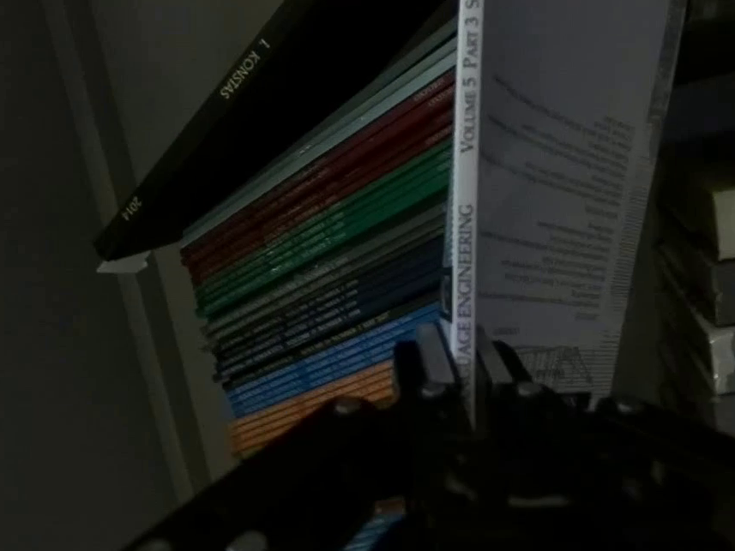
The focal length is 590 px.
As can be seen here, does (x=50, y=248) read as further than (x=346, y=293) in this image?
Yes

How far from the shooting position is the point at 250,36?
52.1 centimetres

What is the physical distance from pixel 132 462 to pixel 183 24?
0.432 meters

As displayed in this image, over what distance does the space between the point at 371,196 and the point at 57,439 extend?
36.3 cm

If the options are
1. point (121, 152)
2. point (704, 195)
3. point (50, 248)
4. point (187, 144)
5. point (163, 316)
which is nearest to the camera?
point (187, 144)

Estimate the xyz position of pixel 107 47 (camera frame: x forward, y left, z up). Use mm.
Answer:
(549, 246, 216)

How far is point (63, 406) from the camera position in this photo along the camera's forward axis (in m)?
0.515

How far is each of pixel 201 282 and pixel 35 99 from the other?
24.5cm

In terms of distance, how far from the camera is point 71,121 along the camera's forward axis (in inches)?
21.16

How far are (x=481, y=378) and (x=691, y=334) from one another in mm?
331

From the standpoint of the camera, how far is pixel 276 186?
0.392 m

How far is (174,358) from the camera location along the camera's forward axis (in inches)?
24.37

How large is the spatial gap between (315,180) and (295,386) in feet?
0.518

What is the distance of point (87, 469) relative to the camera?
0.535 metres

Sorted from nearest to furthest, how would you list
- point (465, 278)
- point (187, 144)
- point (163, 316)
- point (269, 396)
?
1. point (465, 278)
2. point (187, 144)
3. point (269, 396)
4. point (163, 316)

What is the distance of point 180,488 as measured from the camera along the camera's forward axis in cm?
64.4

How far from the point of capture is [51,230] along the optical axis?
513mm

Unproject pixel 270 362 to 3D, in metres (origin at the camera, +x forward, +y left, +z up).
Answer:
(0.435, 0.073, -0.065)

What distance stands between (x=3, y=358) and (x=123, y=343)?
0.133 m

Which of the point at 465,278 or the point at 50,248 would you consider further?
the point at 50,248

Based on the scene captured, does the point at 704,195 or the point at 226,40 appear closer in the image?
the point at 704,195

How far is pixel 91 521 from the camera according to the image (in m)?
0.533

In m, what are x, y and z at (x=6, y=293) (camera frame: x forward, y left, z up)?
(0.468, 0.297, -0.015)
